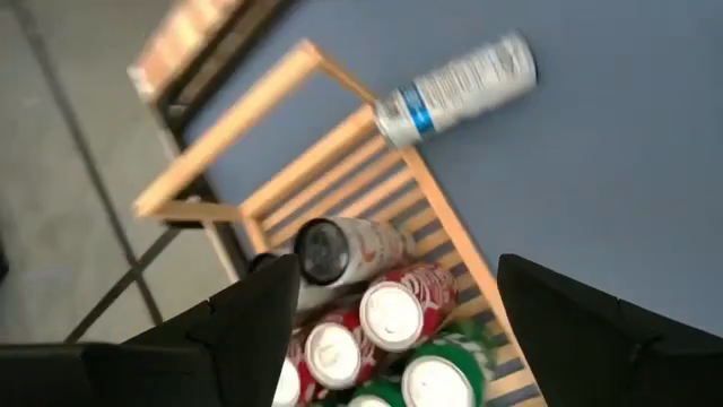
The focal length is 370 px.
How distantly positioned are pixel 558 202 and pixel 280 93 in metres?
0.28

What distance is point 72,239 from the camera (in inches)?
81.48

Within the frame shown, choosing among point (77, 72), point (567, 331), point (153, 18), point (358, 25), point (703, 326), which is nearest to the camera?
point (567, 331)

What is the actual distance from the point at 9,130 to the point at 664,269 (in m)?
3.46

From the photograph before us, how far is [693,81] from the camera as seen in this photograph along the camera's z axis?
0.31 meters

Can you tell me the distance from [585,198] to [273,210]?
367 mm

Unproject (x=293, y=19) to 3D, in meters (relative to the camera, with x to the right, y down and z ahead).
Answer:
(-0.101, -0.264, 0.513)

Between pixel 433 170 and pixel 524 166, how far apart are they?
95 mm

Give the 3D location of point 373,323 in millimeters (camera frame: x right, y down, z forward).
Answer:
(7, 94, 294)

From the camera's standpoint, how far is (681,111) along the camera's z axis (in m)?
0.32

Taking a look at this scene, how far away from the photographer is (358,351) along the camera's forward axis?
0.30 meters

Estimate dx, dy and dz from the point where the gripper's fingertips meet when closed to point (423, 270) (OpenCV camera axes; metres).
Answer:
(0.041, 0.037, 0.214)

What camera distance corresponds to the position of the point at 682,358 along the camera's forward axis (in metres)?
0.05

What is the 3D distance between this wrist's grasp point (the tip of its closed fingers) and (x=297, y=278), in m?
0.03

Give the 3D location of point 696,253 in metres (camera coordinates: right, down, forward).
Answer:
(0.280, 0.039, 0.305)

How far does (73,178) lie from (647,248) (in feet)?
8.61

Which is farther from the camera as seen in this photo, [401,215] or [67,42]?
[67,42]

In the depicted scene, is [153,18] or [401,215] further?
[153,18]

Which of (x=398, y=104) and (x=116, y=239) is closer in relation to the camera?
(x=398, y=104)

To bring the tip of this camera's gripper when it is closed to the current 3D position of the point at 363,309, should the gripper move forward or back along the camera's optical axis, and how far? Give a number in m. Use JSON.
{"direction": "forward", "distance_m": 0.188}

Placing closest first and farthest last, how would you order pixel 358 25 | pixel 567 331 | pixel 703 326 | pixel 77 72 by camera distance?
1. pixel 567 331
2. pixel 703 326
3. pixel 358 25
4. pixel 77 72

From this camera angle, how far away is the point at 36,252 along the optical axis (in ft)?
7.32

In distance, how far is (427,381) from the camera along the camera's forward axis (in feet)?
0.89

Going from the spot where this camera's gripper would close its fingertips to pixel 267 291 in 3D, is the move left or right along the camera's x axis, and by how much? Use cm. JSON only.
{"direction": "left", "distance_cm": 3.2}

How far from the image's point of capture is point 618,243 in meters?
0.33

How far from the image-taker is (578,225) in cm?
34.5

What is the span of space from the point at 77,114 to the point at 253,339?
2648 millimetres
